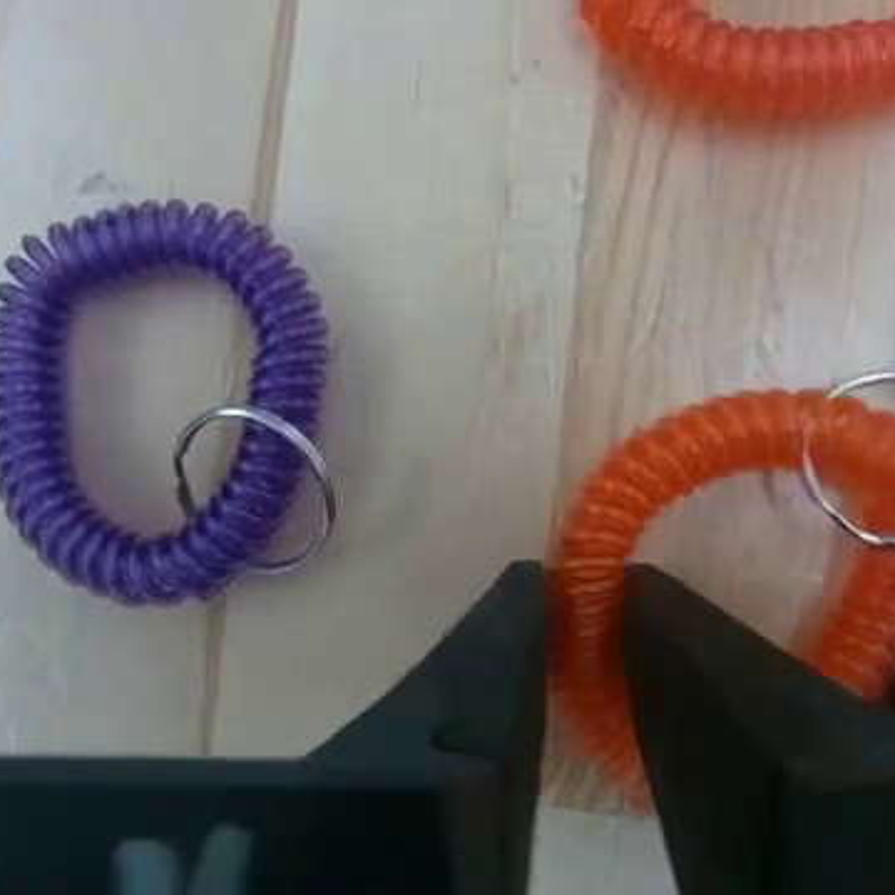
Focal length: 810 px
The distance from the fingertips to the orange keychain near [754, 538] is 0.023 metres.
